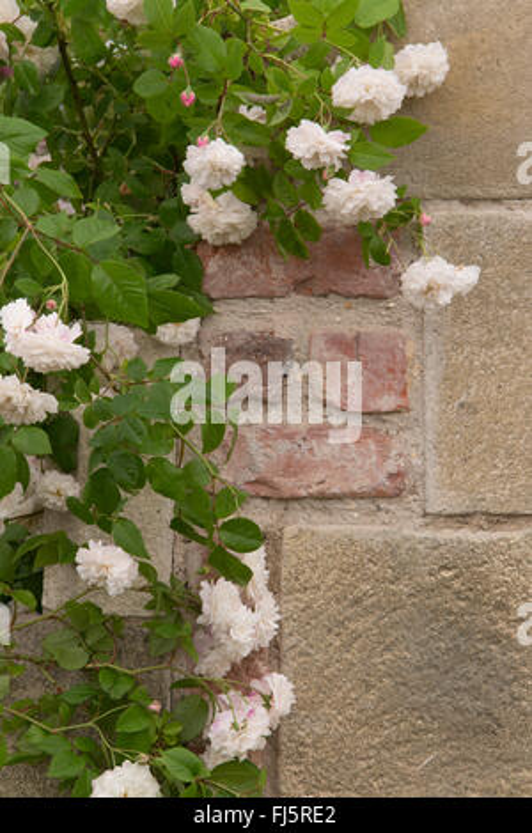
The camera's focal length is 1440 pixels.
### Longest side of the green leaf seen at [119, 293] — how long?
around 0.07 m

### Measured side to side, is the green leaf seen at [119, 293] larger than 0.03 m? Write 1 for yes and 0 for no.
1

### What would a ruler say the red brick seen at [295, 272] is, lengthwise?
around 0.21 m

